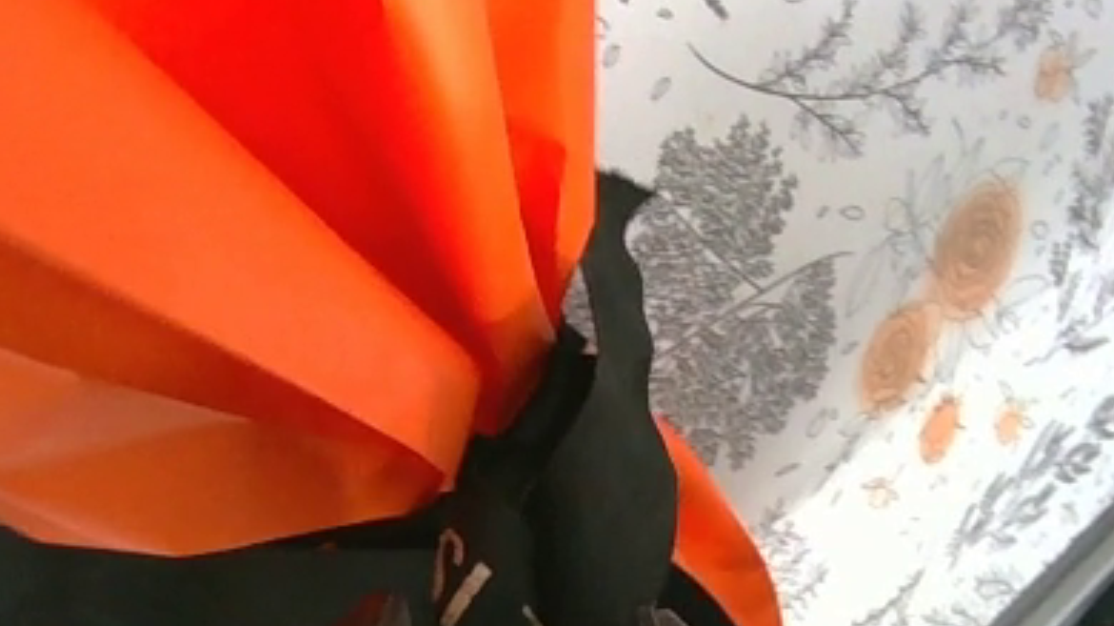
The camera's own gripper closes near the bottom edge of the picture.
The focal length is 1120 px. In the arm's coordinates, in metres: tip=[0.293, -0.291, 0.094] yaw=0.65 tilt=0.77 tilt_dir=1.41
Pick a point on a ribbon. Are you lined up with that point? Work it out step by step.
Ribbon: pixel (564, 541)
Spot straight below the gripper: (498, 609)
Error right in the image ≈ 0.010 m
Error up in the image ≈ 0.008 m
Image right, in the arm's axes = (cos(yaw), sin(yaw)) = (cos(0.65), sin(0.65)) = (0.796, 0.605)
Image up, in the arm's axes = (-sin(yaw), cos(yaw)) = (-0.605, 0.796)
Move = error right × image right + error up × image up = 0.010 × (0.796, 0.605) + 0.008 × (-0.605, 0.796) = (0.003, 0.012) m
Target = tip + move = (0.293, -0.291) + (0.003, 0.012) = (0.296, -0.279) m
Distance to move = √(0.003² + 0.012²) = 0.012 m
Lined up (within 0.02 m)? 0.012 < 0.02, so yes
